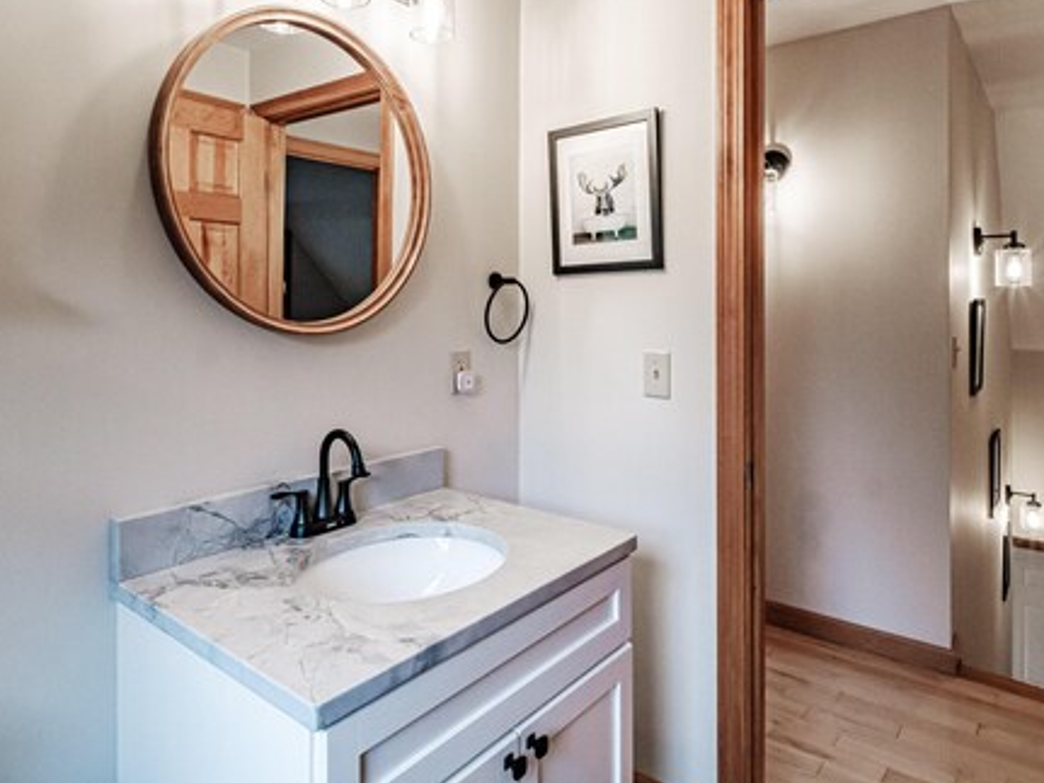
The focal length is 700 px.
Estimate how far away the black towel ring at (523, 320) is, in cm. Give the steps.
Edge pixels: (501, 272), (501, 345)
Physical span ≈ 21.1 cm
Apparent span = 345 − 272 = 73 px
Depth = focal length × physical span / apparent span = 700 × 21.1 / 73 = 202.3 cm
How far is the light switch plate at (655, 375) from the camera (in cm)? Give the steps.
Edge pixels: (657, 351), (657, 399)
Physical span ≈ 12.5 cm
Apparent span = 399 − 351 = 48 px
Depth = focal length × physical span / apparent span = 700 × 12.5 / 48 = 182.3 cm
